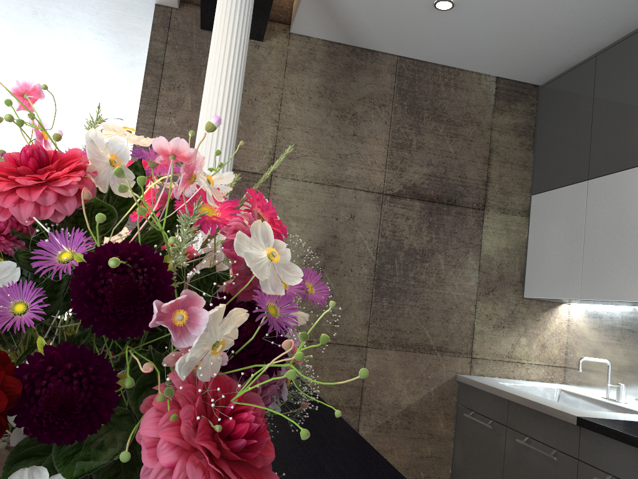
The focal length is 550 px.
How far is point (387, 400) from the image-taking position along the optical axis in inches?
140

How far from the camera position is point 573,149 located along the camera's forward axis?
3.49 meters

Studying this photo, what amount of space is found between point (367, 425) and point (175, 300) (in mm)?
3355

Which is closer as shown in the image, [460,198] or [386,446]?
[386,446]

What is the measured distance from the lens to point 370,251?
362 centimetres

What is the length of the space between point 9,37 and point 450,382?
13.6 feet

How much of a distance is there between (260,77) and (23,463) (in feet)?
11.0

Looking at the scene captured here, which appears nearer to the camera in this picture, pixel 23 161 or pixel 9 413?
pixel 9 413

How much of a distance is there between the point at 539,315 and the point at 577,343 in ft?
1.00

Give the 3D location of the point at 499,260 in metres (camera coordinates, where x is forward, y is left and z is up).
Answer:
(3.81, -1.25, -0.14)

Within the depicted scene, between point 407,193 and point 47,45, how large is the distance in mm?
3029

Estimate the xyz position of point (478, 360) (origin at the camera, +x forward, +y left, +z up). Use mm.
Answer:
(3713, -1074, -810)

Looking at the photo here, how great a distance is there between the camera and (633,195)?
116 inches

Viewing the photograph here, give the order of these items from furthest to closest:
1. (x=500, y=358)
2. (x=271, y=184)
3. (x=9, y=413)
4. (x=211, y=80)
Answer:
1. (x=500, y=358)
2. (x=271, y=184)
3. (x=211, y=80)
4. (x=9, y=413)

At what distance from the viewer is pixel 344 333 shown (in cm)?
354

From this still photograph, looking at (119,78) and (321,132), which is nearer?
(321,132)

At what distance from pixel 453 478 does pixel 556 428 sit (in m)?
1.14

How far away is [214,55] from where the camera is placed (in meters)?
2.27

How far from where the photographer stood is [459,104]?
151 inches

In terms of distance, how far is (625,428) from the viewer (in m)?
2.32

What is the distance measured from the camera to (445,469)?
11.8ft

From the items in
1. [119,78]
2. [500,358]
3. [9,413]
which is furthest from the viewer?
[119,78]

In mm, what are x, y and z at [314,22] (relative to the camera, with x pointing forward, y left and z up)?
(3461, 25, 1356)
